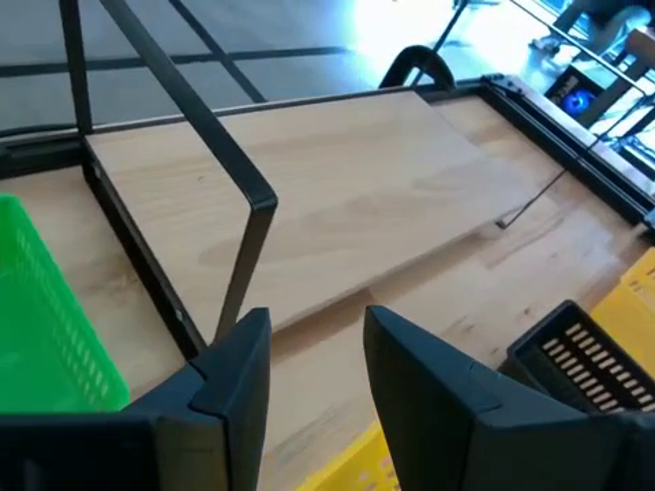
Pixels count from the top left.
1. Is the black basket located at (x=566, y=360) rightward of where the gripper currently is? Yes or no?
Yes.
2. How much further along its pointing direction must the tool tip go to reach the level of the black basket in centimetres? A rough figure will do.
23 centimeters.
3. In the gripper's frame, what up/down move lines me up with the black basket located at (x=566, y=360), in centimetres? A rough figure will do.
Down 17 centimeters.
